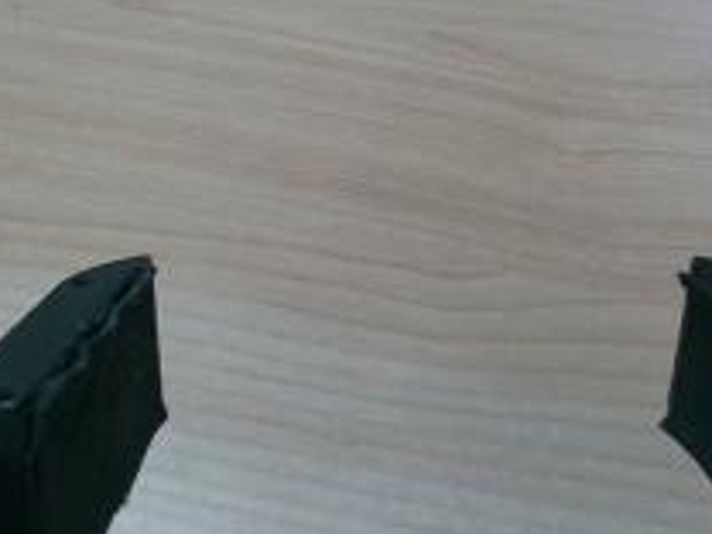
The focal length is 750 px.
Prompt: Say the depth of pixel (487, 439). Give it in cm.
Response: It's roughly 16.5 cm from the lens.

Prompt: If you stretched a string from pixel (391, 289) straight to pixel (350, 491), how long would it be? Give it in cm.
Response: About 5.3 cm apart.

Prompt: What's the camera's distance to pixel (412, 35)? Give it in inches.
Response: 9.8 in from the camera.

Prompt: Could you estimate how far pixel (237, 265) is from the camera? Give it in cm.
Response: Depth: 19.6 cm.

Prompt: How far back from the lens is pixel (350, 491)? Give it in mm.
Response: Roughly 159 mm.

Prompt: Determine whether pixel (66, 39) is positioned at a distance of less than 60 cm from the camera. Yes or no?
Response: Yes

